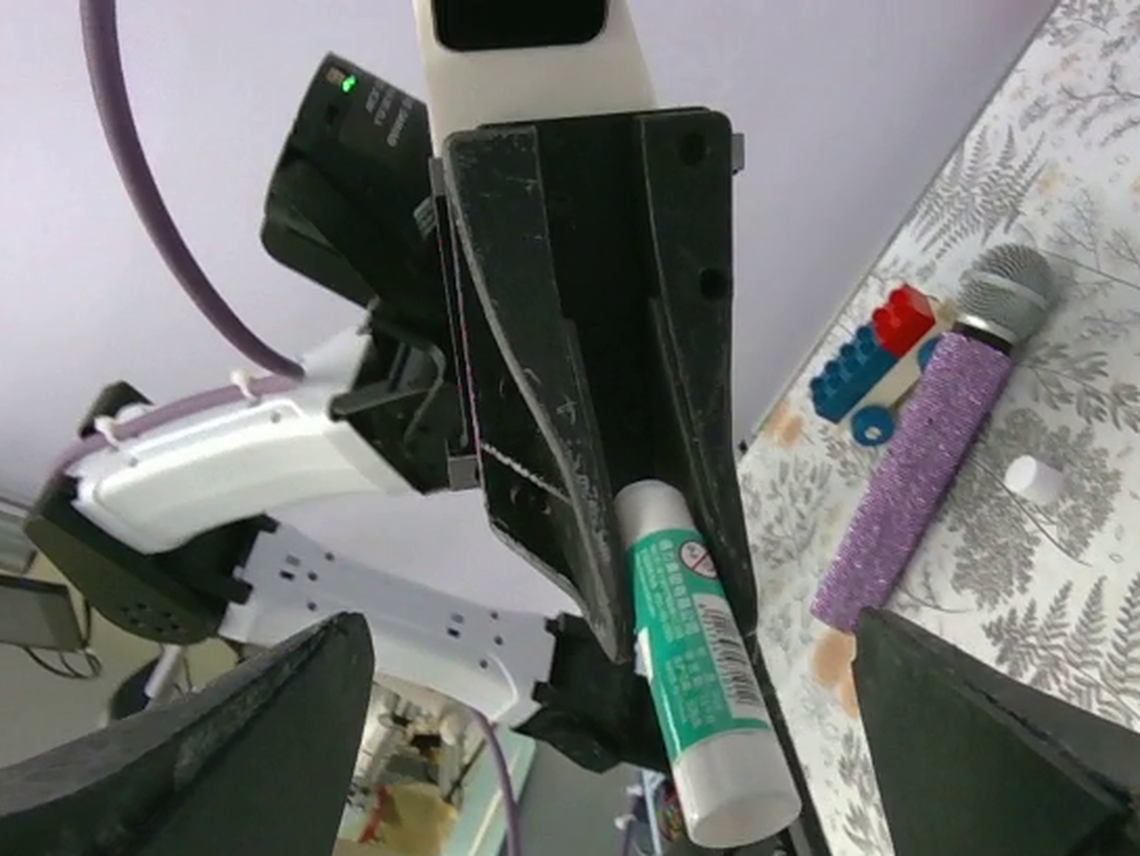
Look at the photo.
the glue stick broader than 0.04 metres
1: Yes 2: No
2
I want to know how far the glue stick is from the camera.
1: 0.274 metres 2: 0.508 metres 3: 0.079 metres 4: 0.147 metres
4
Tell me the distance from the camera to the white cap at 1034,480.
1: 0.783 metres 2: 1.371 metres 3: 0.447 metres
3
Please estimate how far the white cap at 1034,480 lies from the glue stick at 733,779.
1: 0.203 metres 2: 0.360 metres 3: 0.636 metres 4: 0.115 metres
2
